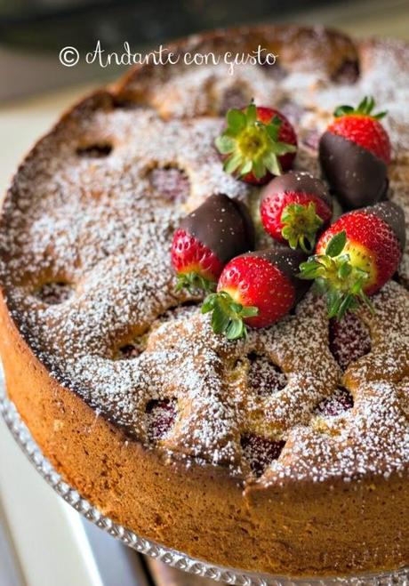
Question: How far off is the strawberry stem at pixel (x=337, y=277) from whoever took this picture? Round it.
Answer: 17 inches

Question: Do you think pixel (x=68, y=234) or pixel (x=212, y=436) is closer to the camera?
Answer: pixel (x=212, y=436)

Question: How far away does the strawberry at pixel (x=356, y=256) sit from the point where this was shot? Round it.
Answer: 17 inches

Question: i need the depth for pixel (x=333, y=339)
Round it.
Answer: 17 inches

Question: Tell me how far into the scene pixel (x=33, y=214) sits, measured from the camera. Round it.
Answer: 19 inches

Question: Pixel (x=68, y=234) and the strawberry at pixel (x=356, y=256): distance? Round it.
Answer: 5 inches

